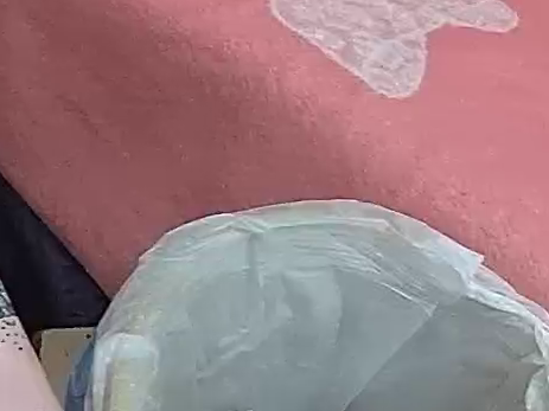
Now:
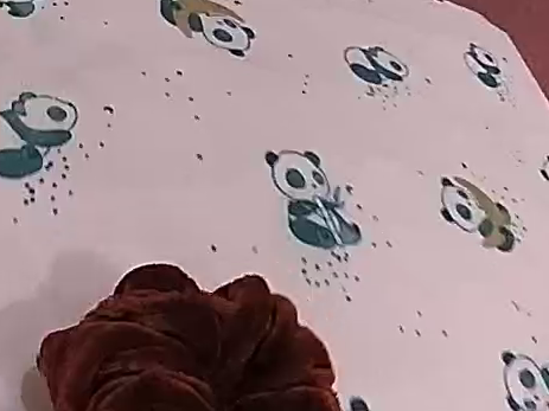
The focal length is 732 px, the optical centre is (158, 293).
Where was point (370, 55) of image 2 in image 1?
out of view
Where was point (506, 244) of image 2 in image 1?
out of view
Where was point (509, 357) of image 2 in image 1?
out of view
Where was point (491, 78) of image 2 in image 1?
out of view
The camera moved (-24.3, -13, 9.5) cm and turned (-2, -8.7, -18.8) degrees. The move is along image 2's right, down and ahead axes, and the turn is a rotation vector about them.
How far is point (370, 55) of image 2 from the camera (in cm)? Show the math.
Match in image 1: out of view, so can't triangulate
Estimated depth: about 27.0 cm
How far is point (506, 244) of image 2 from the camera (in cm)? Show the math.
Match in image 1: out of view, so can't triangulate
Estimated depth: about 23.9 cm
